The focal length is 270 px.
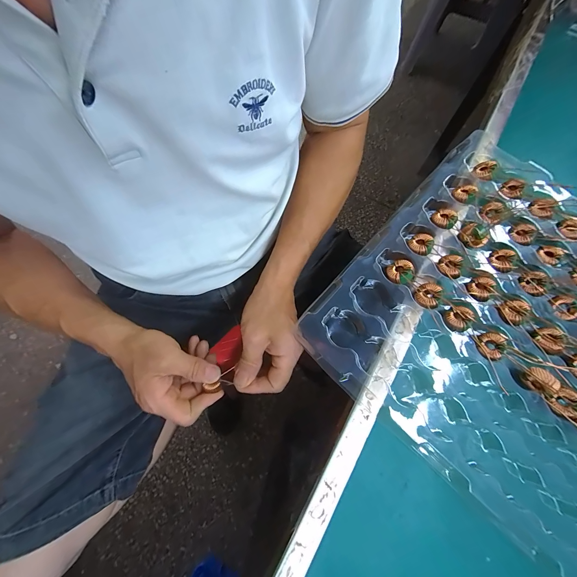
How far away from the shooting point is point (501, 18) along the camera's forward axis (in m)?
1.00

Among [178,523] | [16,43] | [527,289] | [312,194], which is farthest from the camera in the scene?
[178,523]

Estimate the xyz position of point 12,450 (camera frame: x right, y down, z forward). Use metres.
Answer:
(-0.859, 0.502, 0.825)

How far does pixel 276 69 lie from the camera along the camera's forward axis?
0.18m

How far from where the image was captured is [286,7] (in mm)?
162

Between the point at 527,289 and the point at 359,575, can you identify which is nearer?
the point at 359,575

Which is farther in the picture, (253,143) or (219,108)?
(253,143)

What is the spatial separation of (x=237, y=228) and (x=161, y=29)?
6.67 inches

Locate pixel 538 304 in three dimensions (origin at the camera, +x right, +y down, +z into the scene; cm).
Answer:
(21.5, 1.4, 22.9)

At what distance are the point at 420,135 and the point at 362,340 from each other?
1.34m

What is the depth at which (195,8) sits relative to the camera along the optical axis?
14.1 centimetres

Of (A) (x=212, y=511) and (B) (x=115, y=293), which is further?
(A) (x=212, y=511)

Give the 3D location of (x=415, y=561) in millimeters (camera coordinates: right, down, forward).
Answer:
(92, 198, 193)

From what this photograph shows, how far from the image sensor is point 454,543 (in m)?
0.19

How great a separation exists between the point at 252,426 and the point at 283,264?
29.12 inches

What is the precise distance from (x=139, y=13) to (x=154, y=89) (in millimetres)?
33

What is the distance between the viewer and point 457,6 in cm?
126.0

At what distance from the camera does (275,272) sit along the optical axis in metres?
0.30

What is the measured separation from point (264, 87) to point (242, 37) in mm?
30

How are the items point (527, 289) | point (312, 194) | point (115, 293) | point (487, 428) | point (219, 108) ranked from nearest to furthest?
point (219, 108), point (487, 428), point (527, 289), point (312, 194), point (115, 293)

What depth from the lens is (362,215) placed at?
109.0 centimetres

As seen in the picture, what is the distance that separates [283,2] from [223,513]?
105.3 cm

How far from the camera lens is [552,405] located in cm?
20.7
